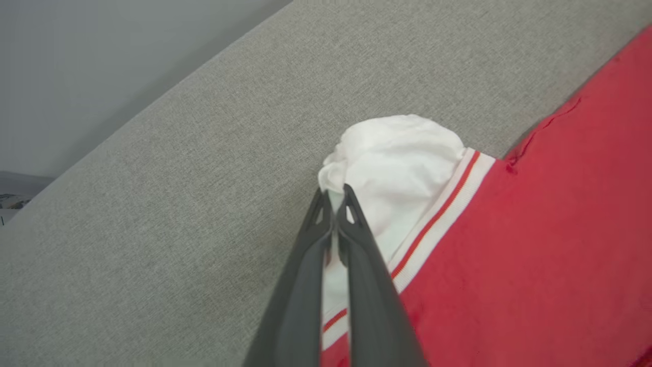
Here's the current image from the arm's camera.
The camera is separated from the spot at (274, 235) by 168 millimeters.
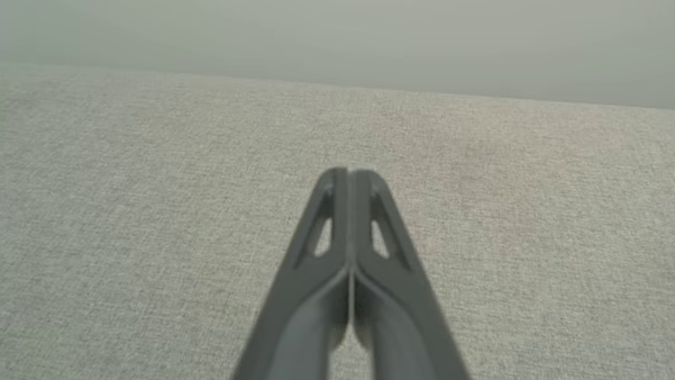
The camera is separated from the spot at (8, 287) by 279 millimeters.
